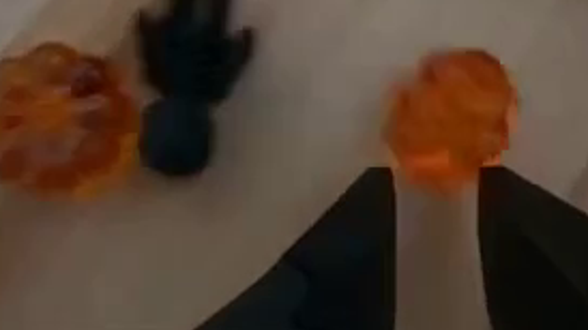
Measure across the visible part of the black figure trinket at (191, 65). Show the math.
True span ≈ 1.6 cm
Endpoints: (140, 65), (245, 65)
Span in the image = 245 - 140 = 105 px
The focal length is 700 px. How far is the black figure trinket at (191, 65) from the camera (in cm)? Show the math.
Depth = focal length * true span / span in the image = 700 * 1.6 / 105 = 10.7 cm
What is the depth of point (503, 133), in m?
0.117
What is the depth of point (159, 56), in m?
0.110
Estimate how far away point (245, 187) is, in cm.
11.7
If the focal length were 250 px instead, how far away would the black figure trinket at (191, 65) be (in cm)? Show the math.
Depth = focal length * true span / span in the image = 250 * 1.6 / 105 = 3.8 cm
